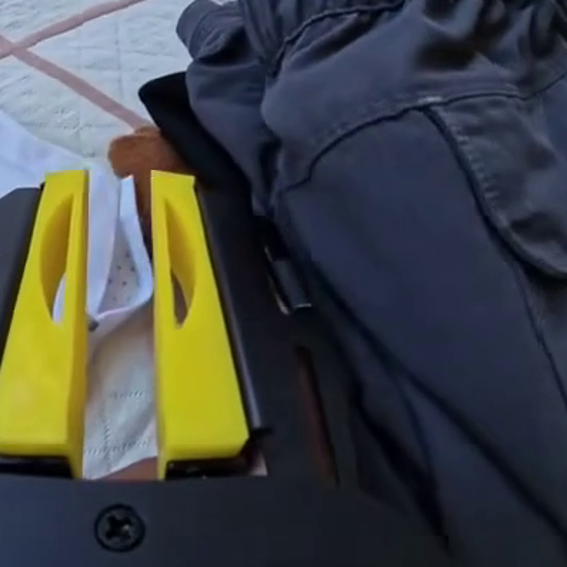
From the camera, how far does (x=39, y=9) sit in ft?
0.691

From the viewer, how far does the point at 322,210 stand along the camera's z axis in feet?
0.384

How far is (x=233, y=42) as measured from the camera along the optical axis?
0.159 metres

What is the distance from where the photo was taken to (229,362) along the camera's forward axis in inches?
2.96

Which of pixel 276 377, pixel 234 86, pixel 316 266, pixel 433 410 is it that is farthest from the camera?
pixel 234 86

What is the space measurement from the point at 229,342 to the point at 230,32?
0.148 m

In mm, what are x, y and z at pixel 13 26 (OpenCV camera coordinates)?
(-177, -183, 196)

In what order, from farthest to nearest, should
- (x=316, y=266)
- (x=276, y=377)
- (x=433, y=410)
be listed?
(x=316, y=266)
(x=433, y=410)
(x=276, y=377)

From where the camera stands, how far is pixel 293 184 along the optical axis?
0.124 m

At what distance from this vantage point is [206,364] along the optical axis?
0.241ft

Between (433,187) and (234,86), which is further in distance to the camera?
(234,86)

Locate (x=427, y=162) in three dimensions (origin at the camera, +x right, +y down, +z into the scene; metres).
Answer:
(0.035, -0.026, 0.091)

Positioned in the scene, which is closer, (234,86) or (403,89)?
(403,89)

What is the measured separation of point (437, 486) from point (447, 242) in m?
0.058

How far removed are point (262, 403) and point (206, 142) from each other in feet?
0.420

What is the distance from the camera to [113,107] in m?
0.213

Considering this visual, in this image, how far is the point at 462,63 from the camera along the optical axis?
0.095 meters

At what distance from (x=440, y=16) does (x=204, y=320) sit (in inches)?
4.14

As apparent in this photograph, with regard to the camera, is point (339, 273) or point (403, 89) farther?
point (339, 273)

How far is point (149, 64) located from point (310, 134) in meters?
0.191

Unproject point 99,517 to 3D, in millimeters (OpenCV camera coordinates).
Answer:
(-22, 33, 46)

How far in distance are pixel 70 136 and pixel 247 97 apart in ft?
0.378

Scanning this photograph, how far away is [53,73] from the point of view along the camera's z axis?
0.200 meters
